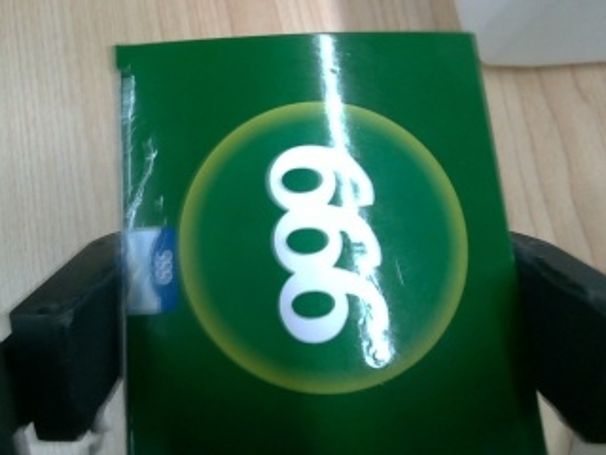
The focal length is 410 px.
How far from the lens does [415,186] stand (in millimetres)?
91

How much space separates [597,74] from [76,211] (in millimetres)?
216

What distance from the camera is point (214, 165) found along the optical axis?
0.074 metres

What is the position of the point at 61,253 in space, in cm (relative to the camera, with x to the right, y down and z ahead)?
(-8.6, 0.9, 14.2)

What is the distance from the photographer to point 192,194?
74mm

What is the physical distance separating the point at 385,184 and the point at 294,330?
0.038 meters

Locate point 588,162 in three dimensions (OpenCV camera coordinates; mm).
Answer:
(114, -26, 171)

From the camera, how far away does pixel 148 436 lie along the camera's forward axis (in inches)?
2.77

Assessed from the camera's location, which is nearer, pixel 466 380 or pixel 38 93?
pixel 466 380

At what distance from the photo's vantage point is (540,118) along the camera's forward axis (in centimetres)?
17.2

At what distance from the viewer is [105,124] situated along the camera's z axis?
0.151 meters

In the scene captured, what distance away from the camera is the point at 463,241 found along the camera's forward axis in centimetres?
7.7

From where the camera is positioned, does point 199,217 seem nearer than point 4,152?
Yes

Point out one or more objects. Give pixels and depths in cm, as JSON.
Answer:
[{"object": "green box", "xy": [307, 247], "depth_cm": 7.4}]

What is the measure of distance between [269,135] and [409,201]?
0.114 ft

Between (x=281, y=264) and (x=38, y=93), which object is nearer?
(x=281, y=264)

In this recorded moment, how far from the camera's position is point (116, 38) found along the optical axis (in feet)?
0.517

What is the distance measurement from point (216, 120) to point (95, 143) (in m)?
0.096
